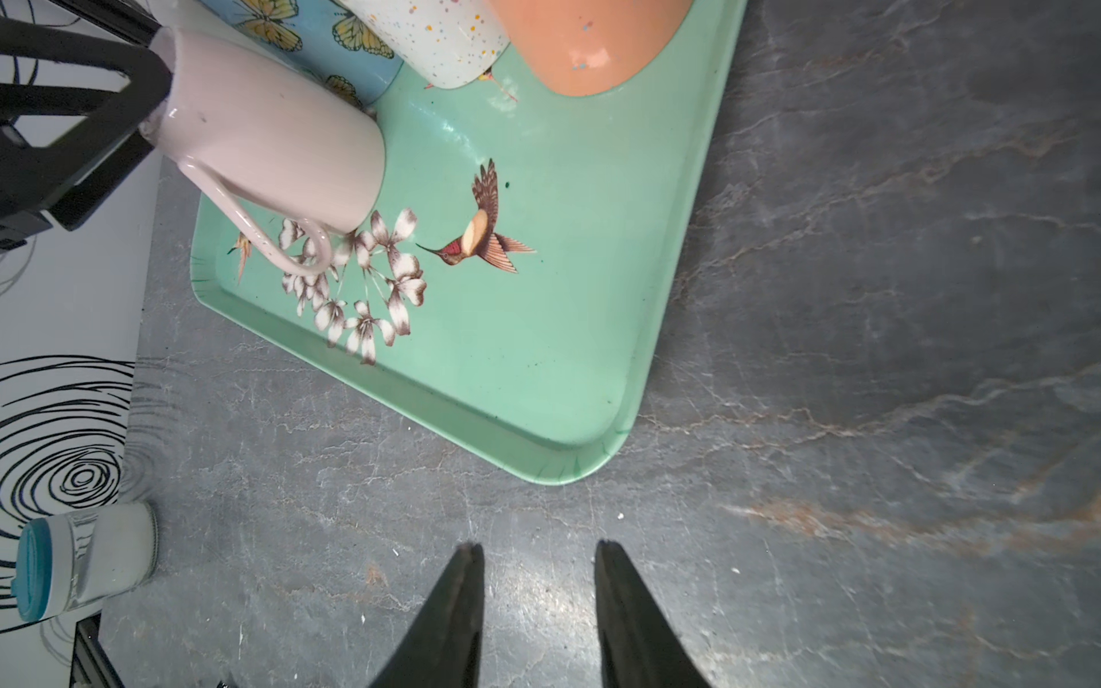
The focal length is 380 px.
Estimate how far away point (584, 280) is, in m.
0.183
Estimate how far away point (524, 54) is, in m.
0.176
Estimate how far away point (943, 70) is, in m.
0.128
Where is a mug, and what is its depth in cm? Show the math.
Pixel: (274, 136)
Edges: (212, 202), (297, 71)
Span in pixels = √((297 − 212)² + (202 − 71)²) = 156 px
True span ≈ 8.4 cm
Distance = focal length × true span ÷ span in pixels = 380 × 8.4 ÷ 156 = 20.5 cm
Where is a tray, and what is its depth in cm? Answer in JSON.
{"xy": [535, 357], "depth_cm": 19.4}
